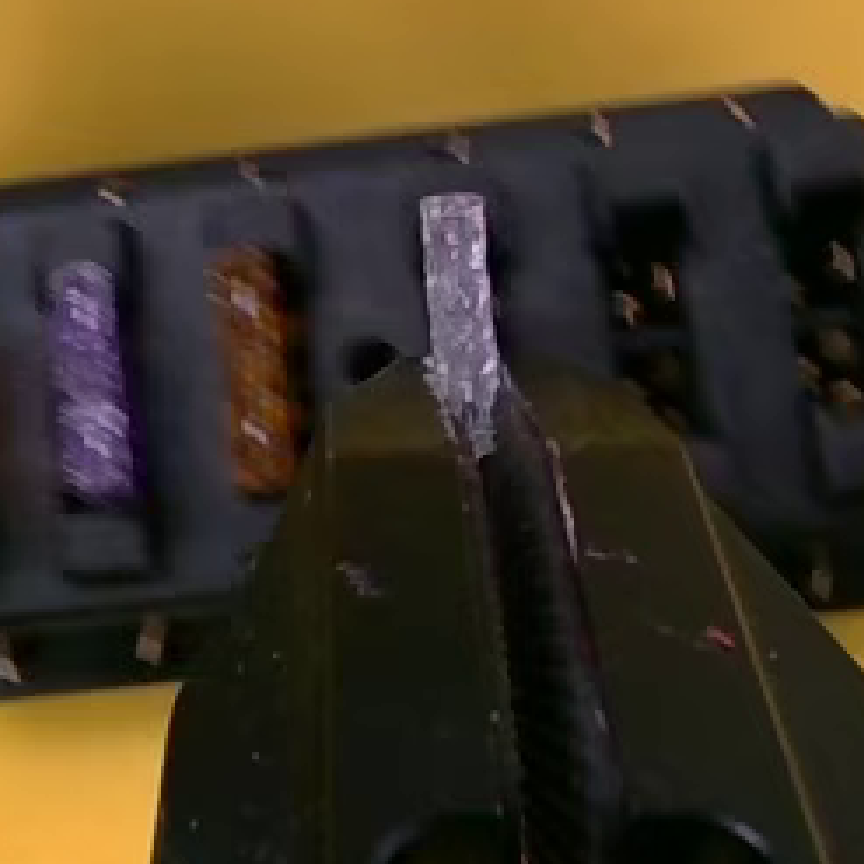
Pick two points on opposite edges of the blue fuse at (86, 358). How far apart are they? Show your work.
Physical span ≈ 2.0 cm
Edges: (79, 263), (99, 507)
Span in the image = √((99 - 79)² + (507 - 263)²) = 245 px
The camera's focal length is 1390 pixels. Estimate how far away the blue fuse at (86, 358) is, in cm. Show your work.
Distance = focal length × physical span / span in the image = 1390 × 2.0 / 245 = 11.3 cm
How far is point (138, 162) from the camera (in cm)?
14.6
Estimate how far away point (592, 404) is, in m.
0.091
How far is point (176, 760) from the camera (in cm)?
6.4
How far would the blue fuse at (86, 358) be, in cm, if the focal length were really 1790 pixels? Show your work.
Distance = focal length × physical span / span in the image = 1790 × 2.0 / 245 = 14.6 cm
